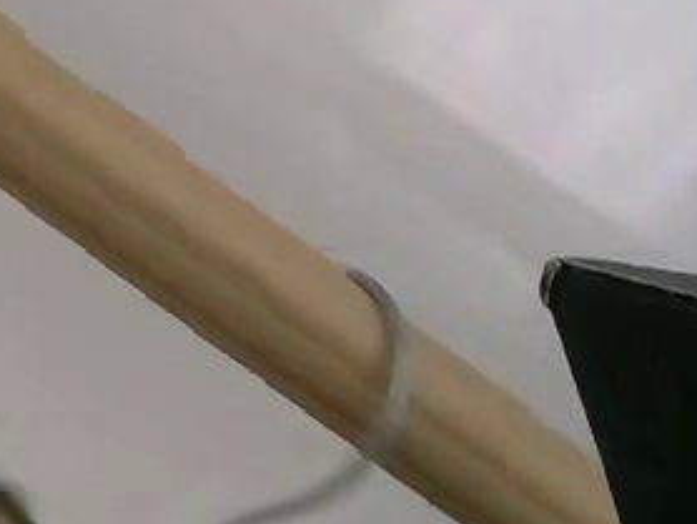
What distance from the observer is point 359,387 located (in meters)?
0.124

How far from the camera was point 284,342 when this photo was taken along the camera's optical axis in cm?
12.3

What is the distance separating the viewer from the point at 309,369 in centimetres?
12.3

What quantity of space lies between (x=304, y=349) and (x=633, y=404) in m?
0.042

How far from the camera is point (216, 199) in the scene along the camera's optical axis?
123 millimetres

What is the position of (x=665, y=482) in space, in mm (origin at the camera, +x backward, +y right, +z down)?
(-89, 26, 18)

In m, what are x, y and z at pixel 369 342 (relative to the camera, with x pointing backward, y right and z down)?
(-0.124, 0.002, 0.010)

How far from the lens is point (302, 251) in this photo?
0.126 metres

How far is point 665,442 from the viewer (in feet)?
0.292

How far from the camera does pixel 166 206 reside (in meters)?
0.119

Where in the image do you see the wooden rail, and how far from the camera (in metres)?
(11,136), 0.116 metres

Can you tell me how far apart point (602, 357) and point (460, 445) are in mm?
30

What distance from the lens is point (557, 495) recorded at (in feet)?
0.412
